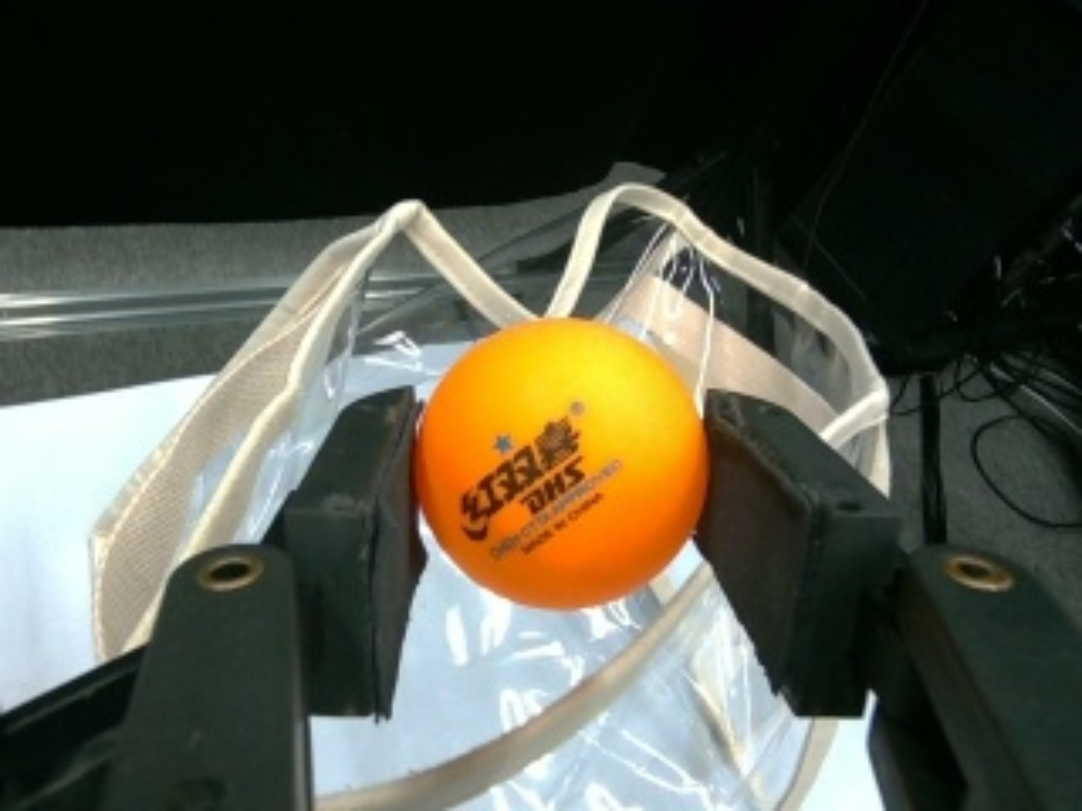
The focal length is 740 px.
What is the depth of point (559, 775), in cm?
31.0
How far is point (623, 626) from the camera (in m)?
0.359
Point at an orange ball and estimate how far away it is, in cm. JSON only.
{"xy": [562, 461], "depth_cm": 8.4}
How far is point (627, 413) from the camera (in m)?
0.086
